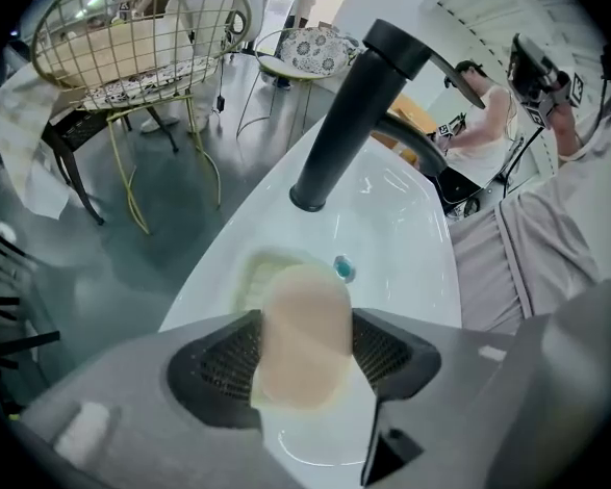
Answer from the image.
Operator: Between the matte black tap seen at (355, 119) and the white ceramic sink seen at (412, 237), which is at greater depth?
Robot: The white ceramic sink.
